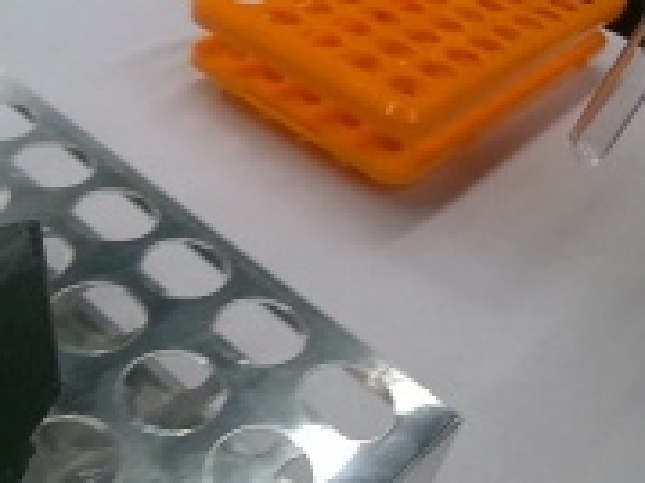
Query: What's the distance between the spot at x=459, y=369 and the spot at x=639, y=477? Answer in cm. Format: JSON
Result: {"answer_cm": 6.6}
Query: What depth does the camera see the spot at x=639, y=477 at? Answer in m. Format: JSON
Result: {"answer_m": 0.243}
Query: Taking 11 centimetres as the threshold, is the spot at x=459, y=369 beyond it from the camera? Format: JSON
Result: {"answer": true}
